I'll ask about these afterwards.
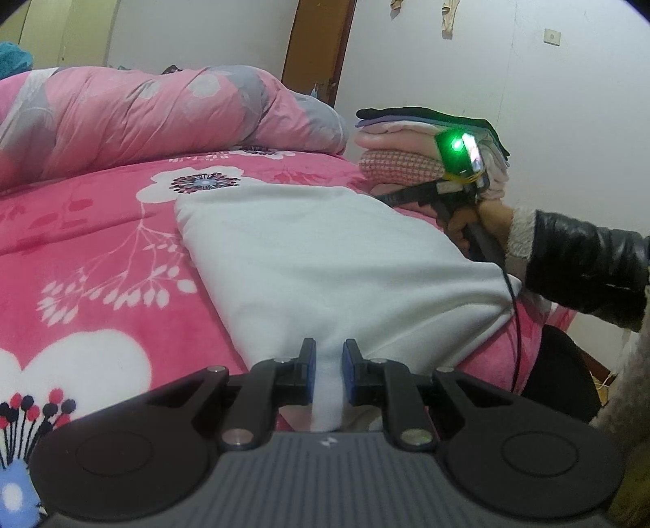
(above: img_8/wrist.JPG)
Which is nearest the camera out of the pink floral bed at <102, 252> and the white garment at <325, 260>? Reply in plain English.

The white garment is closer to the camera.

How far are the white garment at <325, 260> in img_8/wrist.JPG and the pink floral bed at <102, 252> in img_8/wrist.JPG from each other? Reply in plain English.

Roughly 23.7 cm in a straight line.

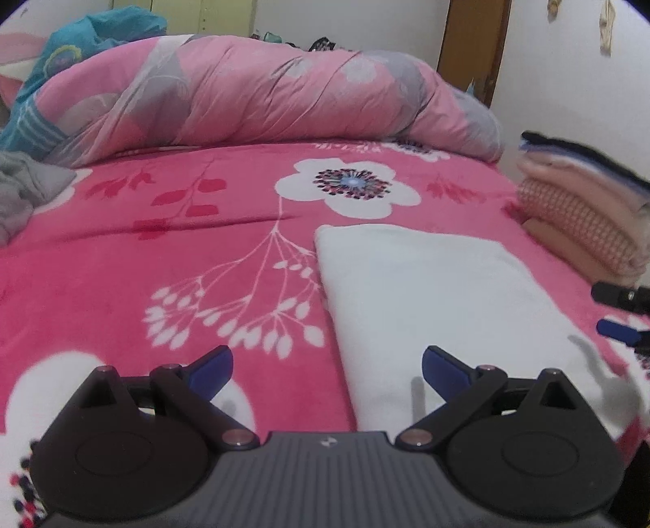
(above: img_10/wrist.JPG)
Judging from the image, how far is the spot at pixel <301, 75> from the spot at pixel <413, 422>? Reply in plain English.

About 68.1 cm, straight-line.

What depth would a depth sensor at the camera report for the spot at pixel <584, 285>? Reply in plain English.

About 36.1 cm from the camera.

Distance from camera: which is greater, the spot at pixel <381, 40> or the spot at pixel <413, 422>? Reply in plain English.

The spot at pixel <381, 40> is deeper.

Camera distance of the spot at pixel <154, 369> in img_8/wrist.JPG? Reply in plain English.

The depth is 15.3 cm.

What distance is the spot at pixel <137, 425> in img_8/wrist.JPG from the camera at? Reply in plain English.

Estimated at 5.7 cm.

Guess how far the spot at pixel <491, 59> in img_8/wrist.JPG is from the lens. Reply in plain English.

Around 105.6 cm.

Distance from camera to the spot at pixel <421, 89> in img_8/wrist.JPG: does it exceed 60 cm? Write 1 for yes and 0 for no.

1

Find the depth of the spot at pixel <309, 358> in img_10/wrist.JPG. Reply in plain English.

Looks like 20.9 cm.

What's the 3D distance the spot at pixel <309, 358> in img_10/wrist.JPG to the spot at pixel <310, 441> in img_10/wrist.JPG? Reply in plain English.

Just about 15.1 cm.

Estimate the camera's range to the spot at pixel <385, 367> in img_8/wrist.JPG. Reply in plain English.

The camera is 9.9 cm from the spot at pixel <385, 367> in img_8/wrist.JPG.

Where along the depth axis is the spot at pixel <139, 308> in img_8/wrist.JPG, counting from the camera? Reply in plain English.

Around 19.3 cm.

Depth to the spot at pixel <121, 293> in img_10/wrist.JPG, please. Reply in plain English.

Roughly 22.9 cm.

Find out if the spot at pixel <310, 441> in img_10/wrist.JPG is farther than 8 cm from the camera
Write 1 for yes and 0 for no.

0

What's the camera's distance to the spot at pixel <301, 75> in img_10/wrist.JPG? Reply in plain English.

It's about 56.4 cm away.

